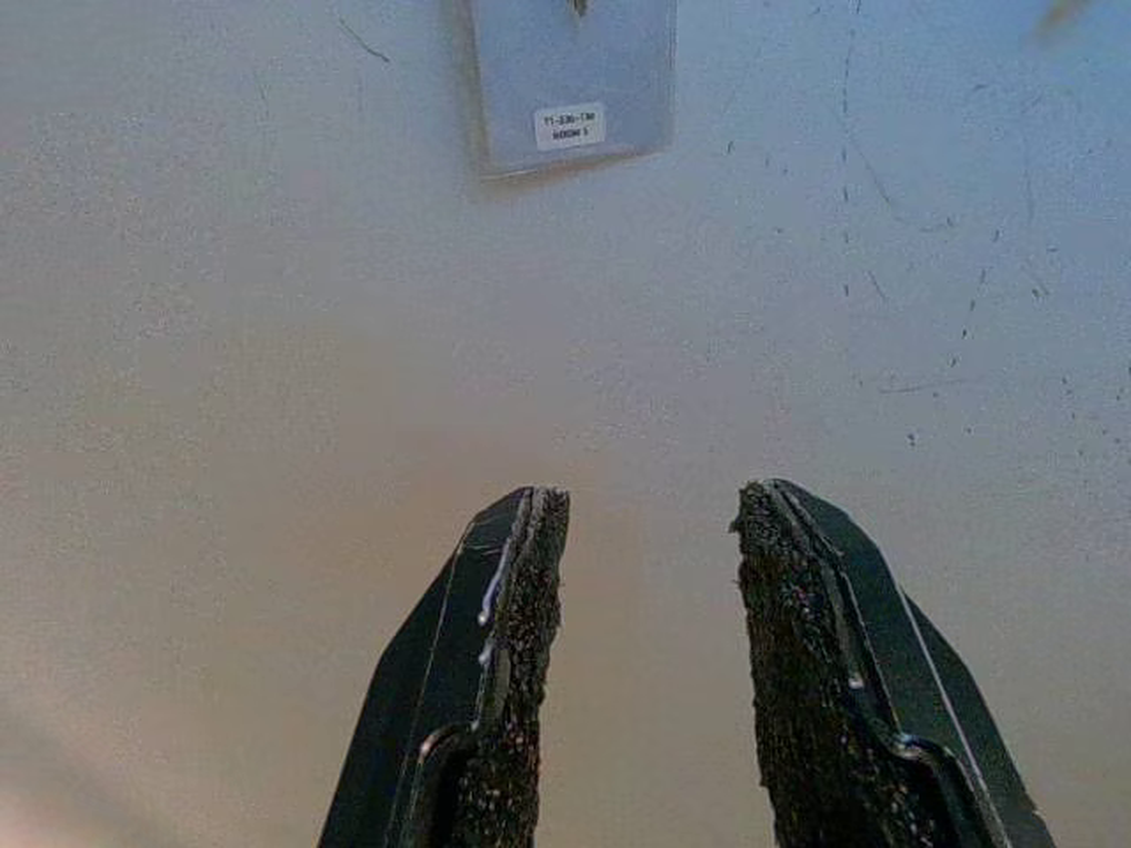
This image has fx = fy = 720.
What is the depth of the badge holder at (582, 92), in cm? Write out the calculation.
Physical size ≈ 5.6 cm
Edge pixels: (465, 92), (674, 92)
Apparent size = 674 - 465 = 209 px
Depth = focal length * physical size / apparent size = 720 * 5.6 / 209 = 19.3 cm
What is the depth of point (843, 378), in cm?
24.5
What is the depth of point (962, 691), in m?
0.07
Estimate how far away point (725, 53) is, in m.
0.19
